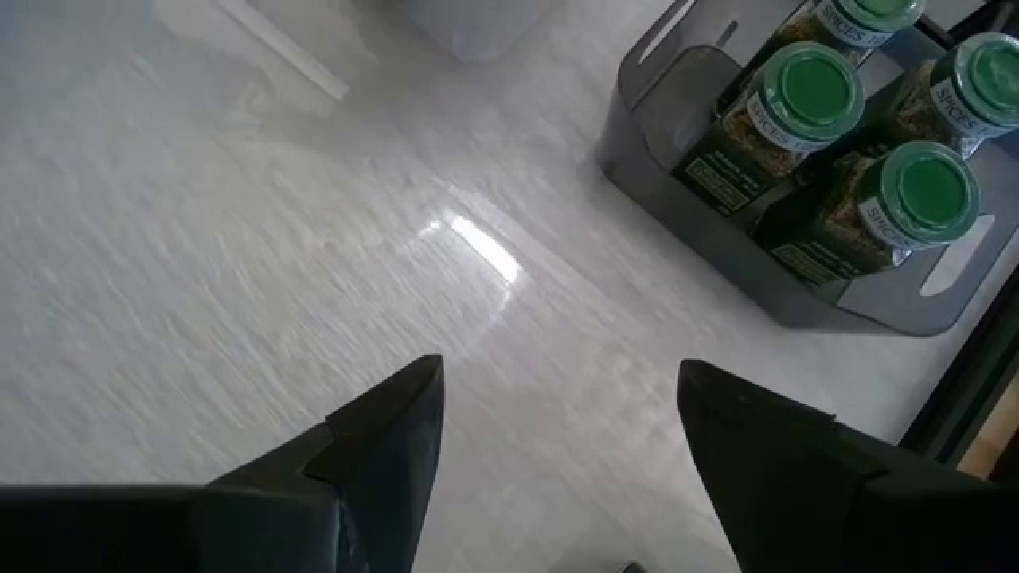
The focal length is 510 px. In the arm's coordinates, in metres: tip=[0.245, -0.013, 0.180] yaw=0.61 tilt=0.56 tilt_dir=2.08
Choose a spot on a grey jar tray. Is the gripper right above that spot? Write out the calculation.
Grey jar tray: pixel (677, 74)
Spot straight below the gripper: (513, 387)
Error right in the picture ≈ 0.106 m
Error up in the picture ≈ 0.202 m
Picture right, in the arm's axes = (cos(yaw), sin(yaw)) = (cos(0.61), sin(0.61)) = (0.820, 0.573)
Picture up, in the arm's axes = (-sin(yaw), cos(yaw)) = (-0.573, 0.820)
Move = error right × picture right + error up × picture up = 0.106 × (0.820, 0.573) + 0.202 × (-0.573, 0.820) = (-0.029, 0.226) m
Goal = tip + move = (0.245, -0.013) + (-0.029, 0.226) = (0.216, 0.213) m
Distance to move = √((-0.029)² + 0.226²) = 0.228 m
Lined up (within 0.02 m)? 0.228 ≥ 0.02, so no
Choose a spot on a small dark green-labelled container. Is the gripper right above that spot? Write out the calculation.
Small dark green-labelled container: pixel (900, 207)
Spot straight below the gripper: (513, 387)
Error right in the picture ≈ 0.150 m
Error up in the picture ≈ 0.071 m
Picture right, in the arm's axes = (cos(yaw), sin(yaw)) = (cos(0.61), sin(0.61)) = (0.820, 0.573)
Picture up, in the arm's axes = (-sin(yaw), cos(yaw)) = (-0.573, 0.820)
Move = error right × picture right + error up × picture up = 0.150 × (0.820, 0.573) + 0.071 × (-0.573, 0.820) = (0.082, 0.144) m
Goal = tip + move = (0.245, -0.013) + (0.082, 0.144) = (0.327, 0.131) m
Distance to move = √(0.082² + 0.144²) = 0.166 m
Lined up (within 0.02 m)? 0.166 ≥ 0.02, so no
